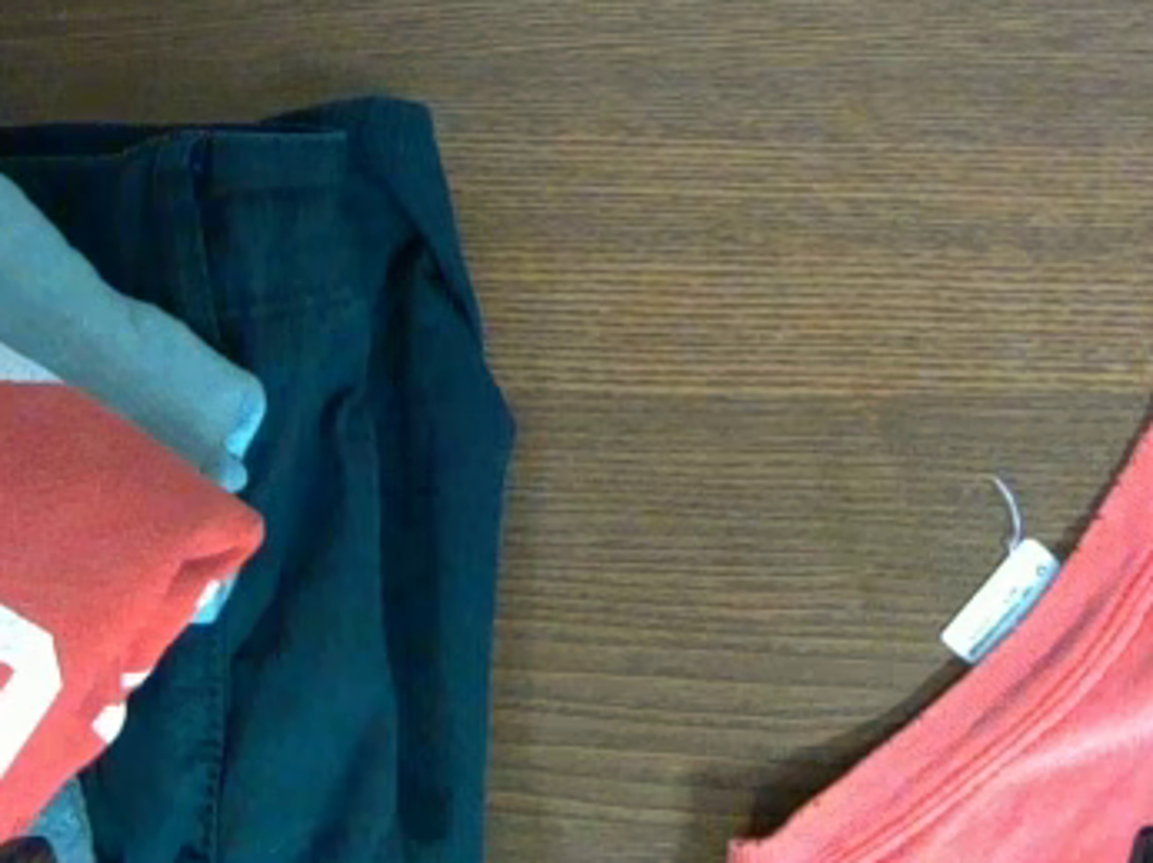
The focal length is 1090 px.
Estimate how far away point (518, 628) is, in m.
0.262
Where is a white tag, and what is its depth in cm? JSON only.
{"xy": [1018, 584], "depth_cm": 25.4}
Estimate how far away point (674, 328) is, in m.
0.265
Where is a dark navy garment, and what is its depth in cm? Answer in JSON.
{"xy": [284, 784], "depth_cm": 22.3}
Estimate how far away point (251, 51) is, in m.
0.278
